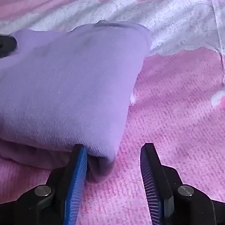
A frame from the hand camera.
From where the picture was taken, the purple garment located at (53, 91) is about 0.156 meters away.
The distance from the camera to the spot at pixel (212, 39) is 0.243 meters.
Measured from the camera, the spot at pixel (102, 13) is 0.307 meters away.
